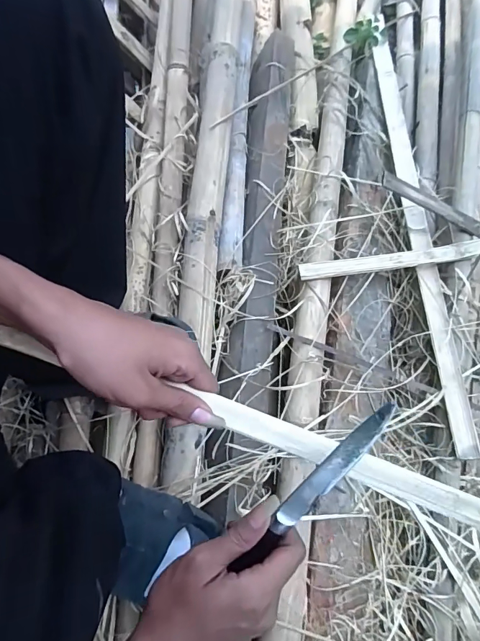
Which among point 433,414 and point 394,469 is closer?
point 394,469

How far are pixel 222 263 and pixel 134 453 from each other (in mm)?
300

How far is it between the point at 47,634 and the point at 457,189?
803 millimetres

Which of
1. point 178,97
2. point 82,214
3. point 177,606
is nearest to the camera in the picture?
point 177,606

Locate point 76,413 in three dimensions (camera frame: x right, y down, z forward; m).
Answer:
(-0.225, 0.130, 0.577)

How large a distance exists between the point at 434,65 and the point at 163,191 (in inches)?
28.04

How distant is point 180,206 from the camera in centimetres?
66.2

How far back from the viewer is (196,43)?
79.7cm

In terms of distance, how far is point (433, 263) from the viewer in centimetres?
66.3

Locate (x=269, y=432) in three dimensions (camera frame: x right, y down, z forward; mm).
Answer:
(23, 86, 307)

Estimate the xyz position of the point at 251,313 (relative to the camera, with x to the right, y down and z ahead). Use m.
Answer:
(0.019, -0.010, 0.606)

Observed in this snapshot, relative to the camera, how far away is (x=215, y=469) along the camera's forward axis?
51.0 centimetres

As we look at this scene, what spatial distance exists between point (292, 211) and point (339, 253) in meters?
0.116

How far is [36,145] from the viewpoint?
0.318 metres

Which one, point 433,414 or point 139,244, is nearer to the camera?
point 433,414

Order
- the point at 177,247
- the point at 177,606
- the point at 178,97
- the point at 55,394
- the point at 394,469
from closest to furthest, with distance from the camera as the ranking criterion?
the point at 177,606 < the point at 394,469 < the point at 55,394 < the point at 177,247 < the point at 178,97

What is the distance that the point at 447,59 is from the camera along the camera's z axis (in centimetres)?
89.2

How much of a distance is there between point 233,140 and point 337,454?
622 millimetres

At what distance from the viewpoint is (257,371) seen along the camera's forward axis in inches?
21.88

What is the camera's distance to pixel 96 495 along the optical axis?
1.367 ft

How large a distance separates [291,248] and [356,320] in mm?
155

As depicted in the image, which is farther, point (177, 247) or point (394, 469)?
point (177, 247)

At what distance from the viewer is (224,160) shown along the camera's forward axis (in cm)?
66.8
